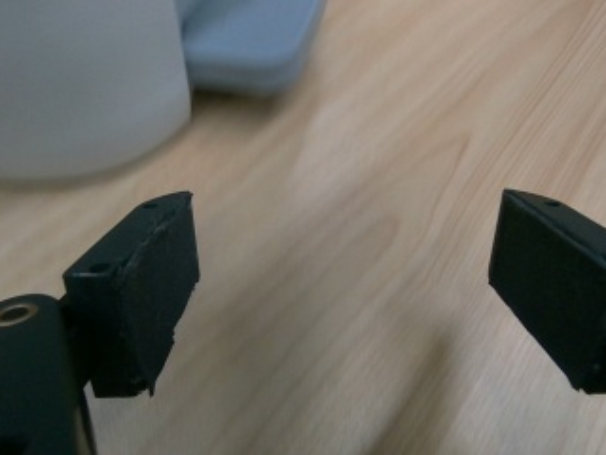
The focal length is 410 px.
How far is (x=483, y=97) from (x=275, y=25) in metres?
0.09

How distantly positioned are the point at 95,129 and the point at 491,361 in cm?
13.1

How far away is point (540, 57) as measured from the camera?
0.19 m

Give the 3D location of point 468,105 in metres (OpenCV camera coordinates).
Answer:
(0.068, -0.050, 0.167)

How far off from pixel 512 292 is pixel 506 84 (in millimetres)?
121

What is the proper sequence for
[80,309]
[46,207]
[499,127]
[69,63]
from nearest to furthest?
1. [80,309]
2. [69,63]
3. [46,207]
4. [499,127]

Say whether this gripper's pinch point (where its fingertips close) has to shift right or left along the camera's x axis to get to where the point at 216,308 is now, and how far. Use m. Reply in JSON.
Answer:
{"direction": "left", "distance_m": 0.033}

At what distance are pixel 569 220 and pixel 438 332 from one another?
5.0 centimetres

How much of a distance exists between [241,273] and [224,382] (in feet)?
0.10

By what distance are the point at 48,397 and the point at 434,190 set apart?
12.4 cm

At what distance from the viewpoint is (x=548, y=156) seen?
15.3cm

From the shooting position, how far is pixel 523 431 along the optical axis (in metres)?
0.10

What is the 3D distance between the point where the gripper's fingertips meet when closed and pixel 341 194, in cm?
3.4

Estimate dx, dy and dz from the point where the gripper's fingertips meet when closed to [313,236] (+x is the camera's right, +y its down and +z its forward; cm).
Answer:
(-0.5, 0.7, 2.3)

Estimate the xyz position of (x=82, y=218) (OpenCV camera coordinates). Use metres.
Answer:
(-0.070, -0.003, 0.132)

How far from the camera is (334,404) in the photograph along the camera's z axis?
105mm

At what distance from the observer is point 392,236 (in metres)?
0.13

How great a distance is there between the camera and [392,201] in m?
0.14

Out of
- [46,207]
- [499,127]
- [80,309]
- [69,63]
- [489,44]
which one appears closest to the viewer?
[80,309]

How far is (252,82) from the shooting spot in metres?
0.13

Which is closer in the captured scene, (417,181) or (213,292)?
(213,292)

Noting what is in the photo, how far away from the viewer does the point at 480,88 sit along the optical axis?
0.17 meters

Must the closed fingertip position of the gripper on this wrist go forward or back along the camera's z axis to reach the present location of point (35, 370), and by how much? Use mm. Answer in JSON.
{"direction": "back", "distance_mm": 52}

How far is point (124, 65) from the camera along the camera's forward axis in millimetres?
114

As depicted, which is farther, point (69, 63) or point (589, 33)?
point (589, 33)

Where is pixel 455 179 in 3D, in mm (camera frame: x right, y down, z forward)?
(55, -17, 146)

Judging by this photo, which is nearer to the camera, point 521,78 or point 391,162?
point 391,162
